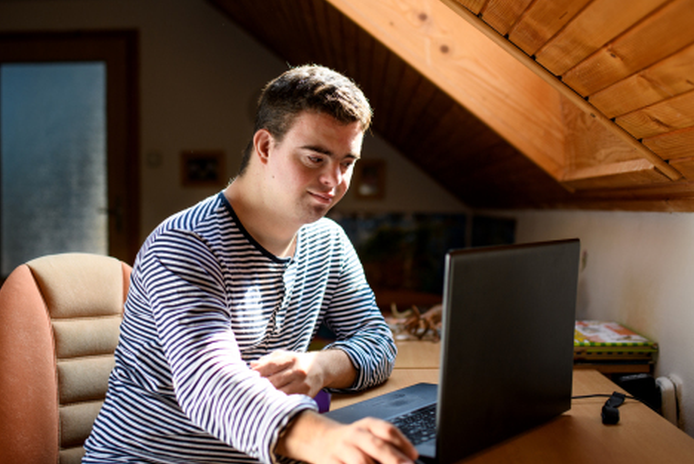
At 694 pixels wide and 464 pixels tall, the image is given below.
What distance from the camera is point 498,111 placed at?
1669 mm

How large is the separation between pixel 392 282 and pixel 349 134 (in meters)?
2.75

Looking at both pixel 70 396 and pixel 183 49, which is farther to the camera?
pixel 183 49

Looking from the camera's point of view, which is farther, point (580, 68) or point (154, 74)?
point (154, 74)

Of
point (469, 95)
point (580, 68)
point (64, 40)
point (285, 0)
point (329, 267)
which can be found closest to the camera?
point (580, 68)

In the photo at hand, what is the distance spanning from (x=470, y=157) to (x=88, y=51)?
253cm

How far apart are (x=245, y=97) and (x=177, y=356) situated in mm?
2996

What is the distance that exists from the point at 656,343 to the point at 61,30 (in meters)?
3.63

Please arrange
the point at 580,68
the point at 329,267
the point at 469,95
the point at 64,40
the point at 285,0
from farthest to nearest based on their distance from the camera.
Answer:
the point at 64,40 > the point at 285,0 > the point at 469,95 > the point at 329,267 > the point at 580,68

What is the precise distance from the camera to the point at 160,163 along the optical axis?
12.2ft

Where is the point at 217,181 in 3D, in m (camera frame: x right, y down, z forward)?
(-0.81, -0.31, 3.73)

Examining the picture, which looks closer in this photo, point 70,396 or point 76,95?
point 70,396

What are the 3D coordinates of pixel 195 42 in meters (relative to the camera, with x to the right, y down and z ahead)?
(-0.94, -1.18, 3.70)

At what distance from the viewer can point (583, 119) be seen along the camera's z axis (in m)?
1.55

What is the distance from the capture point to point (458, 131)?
2.25m

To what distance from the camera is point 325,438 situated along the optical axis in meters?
0.78

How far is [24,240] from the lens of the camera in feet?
12.3

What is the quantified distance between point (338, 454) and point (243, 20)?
3.01 meters

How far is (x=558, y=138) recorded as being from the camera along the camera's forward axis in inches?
67.9

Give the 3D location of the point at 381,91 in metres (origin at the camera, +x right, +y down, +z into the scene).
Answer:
(0.14, -0.59, 2.53)

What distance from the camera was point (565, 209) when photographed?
7.31 ft

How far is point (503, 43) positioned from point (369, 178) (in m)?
2.60

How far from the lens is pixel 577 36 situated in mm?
1025
